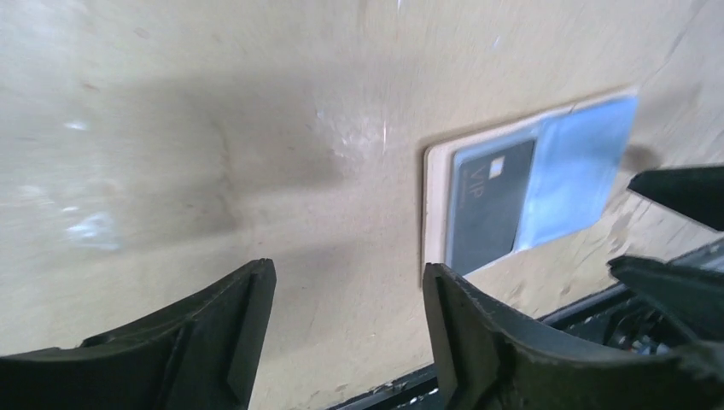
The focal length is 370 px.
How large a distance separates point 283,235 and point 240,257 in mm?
22

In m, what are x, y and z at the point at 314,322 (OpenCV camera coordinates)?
(-0.031, 0.066, 0.213)

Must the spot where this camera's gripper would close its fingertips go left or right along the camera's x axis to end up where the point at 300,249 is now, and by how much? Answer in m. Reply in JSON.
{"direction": "left", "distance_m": 0.025}

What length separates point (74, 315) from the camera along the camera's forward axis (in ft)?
0.491

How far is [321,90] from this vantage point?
149 millimetres

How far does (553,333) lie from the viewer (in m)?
0.079

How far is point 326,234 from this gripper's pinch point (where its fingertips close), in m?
0.041

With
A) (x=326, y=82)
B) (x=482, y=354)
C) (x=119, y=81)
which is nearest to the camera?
(x=482, y=354)

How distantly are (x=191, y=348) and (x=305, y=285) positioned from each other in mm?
117

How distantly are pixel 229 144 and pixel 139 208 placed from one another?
42 millimetres

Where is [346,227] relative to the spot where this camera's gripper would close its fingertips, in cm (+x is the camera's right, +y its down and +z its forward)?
(-0.3, -1.4, 4.0)

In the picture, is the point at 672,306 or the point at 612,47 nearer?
the point at 672,306

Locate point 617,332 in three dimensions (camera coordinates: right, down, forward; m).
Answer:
(0.288, 0.143, 0.418)

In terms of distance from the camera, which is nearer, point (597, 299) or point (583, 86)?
point (583, 86)

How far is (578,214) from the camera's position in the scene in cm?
26.6

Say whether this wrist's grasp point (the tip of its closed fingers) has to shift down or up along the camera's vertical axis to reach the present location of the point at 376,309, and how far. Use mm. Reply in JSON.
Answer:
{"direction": "down", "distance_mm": 40}

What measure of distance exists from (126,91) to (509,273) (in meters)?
0.262

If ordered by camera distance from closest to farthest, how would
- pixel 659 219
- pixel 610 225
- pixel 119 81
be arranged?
pixel 119 81, pixel 610 225, pixel 659 219

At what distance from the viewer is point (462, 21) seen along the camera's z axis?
0.160 meters

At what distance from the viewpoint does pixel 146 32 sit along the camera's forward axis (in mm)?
116

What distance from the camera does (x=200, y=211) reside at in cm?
15.2

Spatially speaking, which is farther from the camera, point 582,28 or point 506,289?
point 506,289

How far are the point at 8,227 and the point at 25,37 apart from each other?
6.5 cm

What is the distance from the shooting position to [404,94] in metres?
0.166

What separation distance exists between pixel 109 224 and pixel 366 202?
0.109m

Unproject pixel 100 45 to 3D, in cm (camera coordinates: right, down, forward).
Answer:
(-8.3, -5.0, 11.2)

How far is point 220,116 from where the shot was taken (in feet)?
0.450
